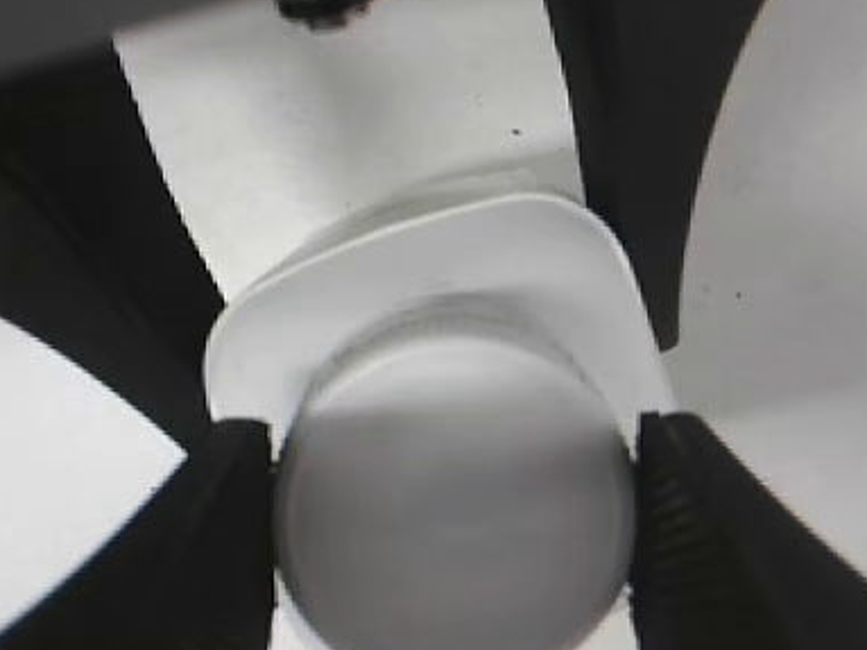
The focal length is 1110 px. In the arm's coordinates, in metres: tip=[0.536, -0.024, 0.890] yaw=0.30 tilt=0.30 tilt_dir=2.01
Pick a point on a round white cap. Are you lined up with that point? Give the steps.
Round white cap: pixel (453, 506)
Spot straight below the gripper: (458, 501)
Error right in the picture ≈ 0.000 m
Error up in the picture ≈ 0.001 m
Picture right, in the arm's axes = (cos(yaw), sin(yaw)) = (cos(0.30), sin(0.30)) = (0.955, 0.296)
Picture up, in the arm's axes = (-sin(yaw), cos(yaw)) = (-0.296, 0.955)
Move = error right × picture right + error up × picture up = 0.000 × (0.955, 0.296) + 0.001 × (-0.296, 0.955) = (0.000, 0.001) m
Target = tip + move = (0.536, -0.024) + (0.000, 0.001) = (0.536, -0.023) m
Distance to move = √(0.000² + 0.001²) = 0.001 m
Lined up (within 0.02 m)? 0.001 < 0.02, so yes
